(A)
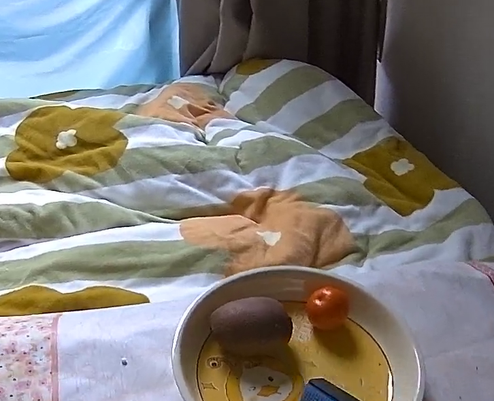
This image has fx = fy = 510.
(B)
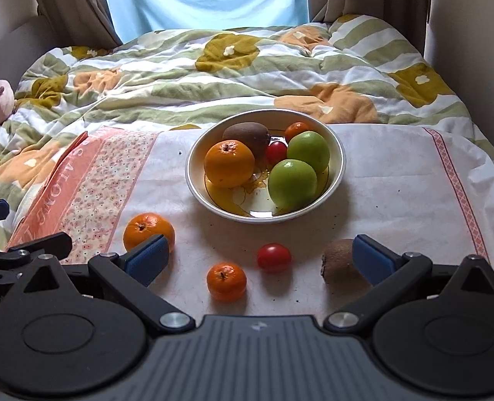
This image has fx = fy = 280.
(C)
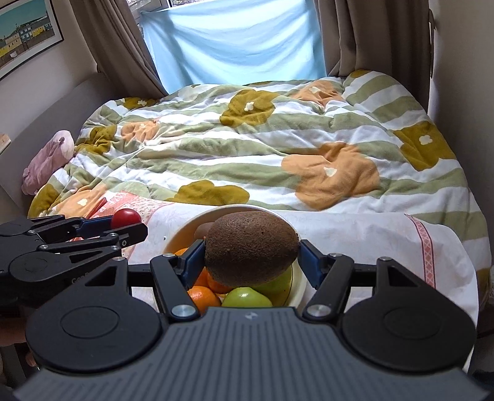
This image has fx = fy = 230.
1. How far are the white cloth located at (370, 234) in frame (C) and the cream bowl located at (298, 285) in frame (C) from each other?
Approx. 13.2 cm
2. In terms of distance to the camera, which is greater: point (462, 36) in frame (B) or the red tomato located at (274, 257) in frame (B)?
Point (462, 36) in frame (B)
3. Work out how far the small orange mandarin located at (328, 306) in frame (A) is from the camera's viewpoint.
Approx. 41.8 cm
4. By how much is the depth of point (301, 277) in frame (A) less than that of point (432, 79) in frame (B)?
26.4 cm
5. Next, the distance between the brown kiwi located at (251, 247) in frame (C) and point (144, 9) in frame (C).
Approx. 177.2 cm
